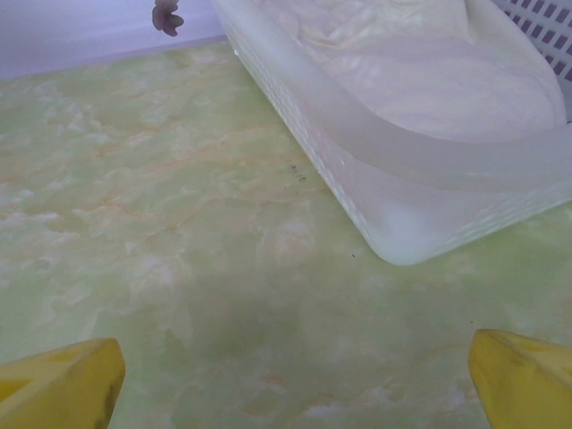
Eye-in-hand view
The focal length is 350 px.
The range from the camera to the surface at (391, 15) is 34.2 cm.
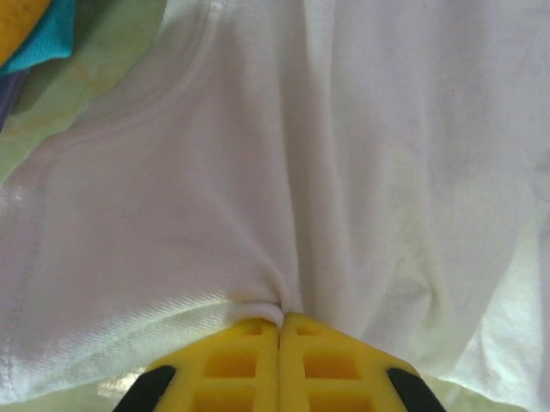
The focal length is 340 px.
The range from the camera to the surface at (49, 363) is 10.6 cm.
